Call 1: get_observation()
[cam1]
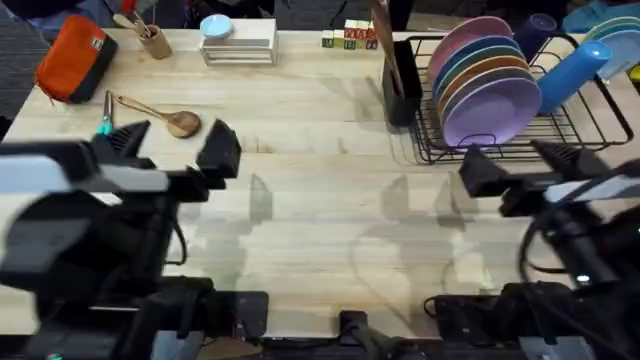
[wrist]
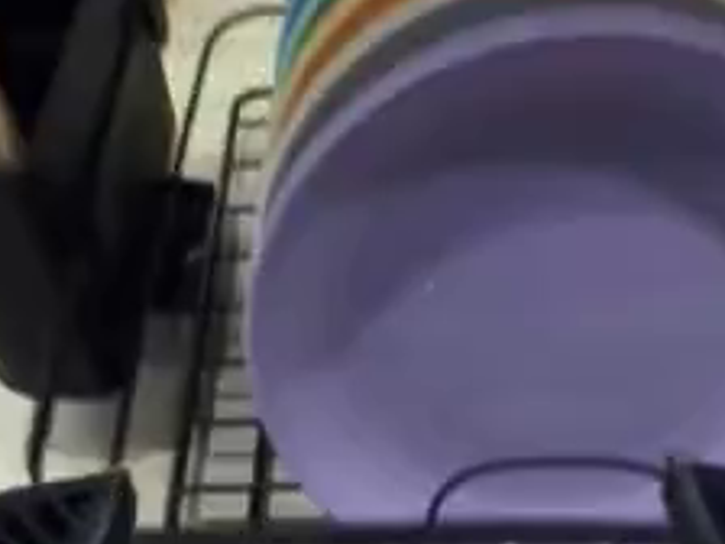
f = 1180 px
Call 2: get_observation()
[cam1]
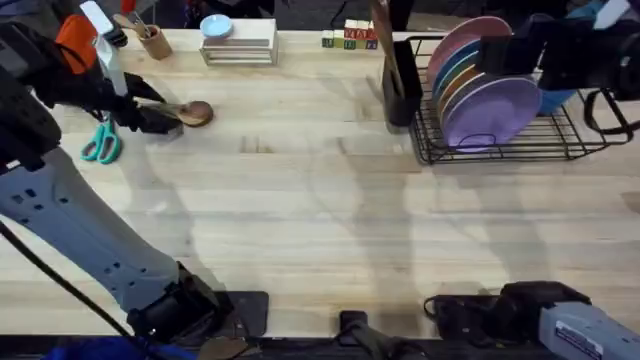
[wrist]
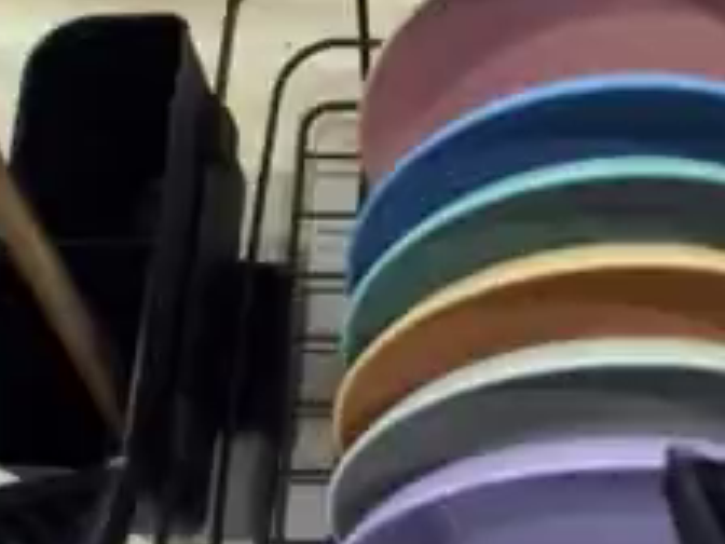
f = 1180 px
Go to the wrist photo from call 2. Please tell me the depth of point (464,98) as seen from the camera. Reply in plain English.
It's 42.2 cm away.
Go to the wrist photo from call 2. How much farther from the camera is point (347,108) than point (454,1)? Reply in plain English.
13.7 cm farther.
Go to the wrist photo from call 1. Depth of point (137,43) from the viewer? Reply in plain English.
41.6 cm, roughly.
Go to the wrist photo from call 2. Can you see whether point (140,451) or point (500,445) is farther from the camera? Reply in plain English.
Point (140,451) is farther.
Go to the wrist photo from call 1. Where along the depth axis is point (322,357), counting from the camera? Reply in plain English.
33.5 cm from the camera.
